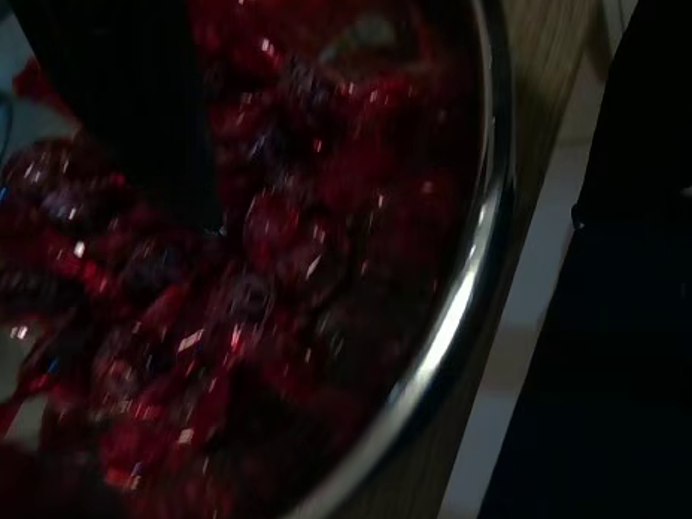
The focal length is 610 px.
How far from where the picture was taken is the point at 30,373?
15.4 centimetres

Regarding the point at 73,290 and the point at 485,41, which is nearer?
the point at 485,41

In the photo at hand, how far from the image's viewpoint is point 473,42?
0.11 metres

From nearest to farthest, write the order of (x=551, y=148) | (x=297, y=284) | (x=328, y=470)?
(x=328, y=470), (x=297, y=284), (x=551, y=148)

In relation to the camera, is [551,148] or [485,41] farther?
[551,148]

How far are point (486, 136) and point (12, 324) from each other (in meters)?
0.14

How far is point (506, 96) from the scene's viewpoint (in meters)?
0.10

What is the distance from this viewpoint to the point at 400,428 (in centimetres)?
9.3

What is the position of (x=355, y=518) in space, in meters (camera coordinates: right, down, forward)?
(0.003, 0.078, 0.180)

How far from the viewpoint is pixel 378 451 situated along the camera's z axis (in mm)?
91

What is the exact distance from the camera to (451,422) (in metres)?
0.18

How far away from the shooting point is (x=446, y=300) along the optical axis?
0.324ft

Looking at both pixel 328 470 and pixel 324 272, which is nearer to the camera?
pixel 328 470

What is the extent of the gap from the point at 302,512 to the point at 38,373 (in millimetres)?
95

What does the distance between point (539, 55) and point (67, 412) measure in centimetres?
17.3

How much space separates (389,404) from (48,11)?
0.07 m

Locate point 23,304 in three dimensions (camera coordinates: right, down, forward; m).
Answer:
(-0.090, 0.013, 0.169)

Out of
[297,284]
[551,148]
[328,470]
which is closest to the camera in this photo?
[328,470]

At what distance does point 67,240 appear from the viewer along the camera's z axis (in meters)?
0.18

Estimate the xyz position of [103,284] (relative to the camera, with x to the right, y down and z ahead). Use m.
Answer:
(-0.069, 0.007, 0.171)

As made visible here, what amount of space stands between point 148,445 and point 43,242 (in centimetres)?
7.8

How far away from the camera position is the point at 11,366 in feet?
0.53

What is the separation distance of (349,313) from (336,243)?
0.66 inches
